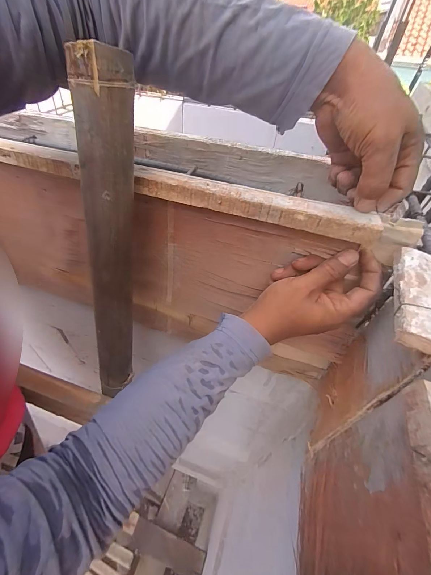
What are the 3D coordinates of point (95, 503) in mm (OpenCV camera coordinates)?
(-109, 192, 238)

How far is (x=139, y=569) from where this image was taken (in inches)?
66.22

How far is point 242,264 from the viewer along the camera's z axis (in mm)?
352

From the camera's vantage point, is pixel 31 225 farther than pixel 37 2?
Yes

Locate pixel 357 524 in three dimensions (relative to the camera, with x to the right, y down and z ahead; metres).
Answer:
(0.123, 0.207, 0.249)

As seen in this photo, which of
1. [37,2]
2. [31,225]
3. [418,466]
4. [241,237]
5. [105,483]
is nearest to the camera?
[418,466]

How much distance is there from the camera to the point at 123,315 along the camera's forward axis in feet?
1.16

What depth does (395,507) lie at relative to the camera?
211 mm

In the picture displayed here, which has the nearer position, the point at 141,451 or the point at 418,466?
the point at 418,466

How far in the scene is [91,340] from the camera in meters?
0.68

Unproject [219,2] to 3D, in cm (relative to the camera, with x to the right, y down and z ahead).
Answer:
(0.2, -23.0, 20.3)

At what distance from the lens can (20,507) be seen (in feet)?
0.66

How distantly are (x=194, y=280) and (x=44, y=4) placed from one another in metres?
0.31

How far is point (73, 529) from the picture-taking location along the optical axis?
221 mm

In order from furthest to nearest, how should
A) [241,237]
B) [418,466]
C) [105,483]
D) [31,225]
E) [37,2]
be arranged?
[31,225]
[241,237]
[105,483]
[37,2]
[418,466]

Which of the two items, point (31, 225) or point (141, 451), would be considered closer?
point (141, 451)

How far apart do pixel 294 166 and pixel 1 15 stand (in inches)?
12.87

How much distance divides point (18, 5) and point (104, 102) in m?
0.08

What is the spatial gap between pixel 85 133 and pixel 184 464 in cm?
177.3

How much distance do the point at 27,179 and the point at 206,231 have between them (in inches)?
10.63

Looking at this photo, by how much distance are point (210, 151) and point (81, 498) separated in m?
0.43

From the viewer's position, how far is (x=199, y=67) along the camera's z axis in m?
0.23

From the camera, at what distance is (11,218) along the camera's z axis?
41.5cm
